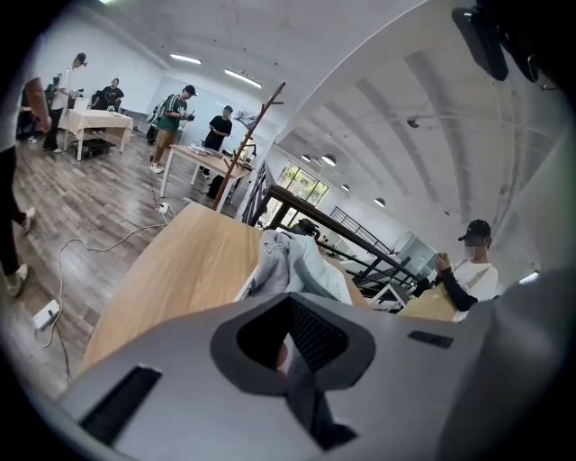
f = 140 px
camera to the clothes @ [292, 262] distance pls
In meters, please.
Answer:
About 0.26 meters
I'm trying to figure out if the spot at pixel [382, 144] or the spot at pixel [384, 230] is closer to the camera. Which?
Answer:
The spot at pixel [382, 144]
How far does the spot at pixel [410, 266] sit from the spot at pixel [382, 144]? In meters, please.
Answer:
About 4.75 meters
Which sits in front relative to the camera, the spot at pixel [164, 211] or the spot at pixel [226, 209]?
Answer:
The spot at pixel [164, 211]
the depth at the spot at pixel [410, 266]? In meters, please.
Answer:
About 4.28 meters
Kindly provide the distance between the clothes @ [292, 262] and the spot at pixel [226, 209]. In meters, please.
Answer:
About 2.23 meters
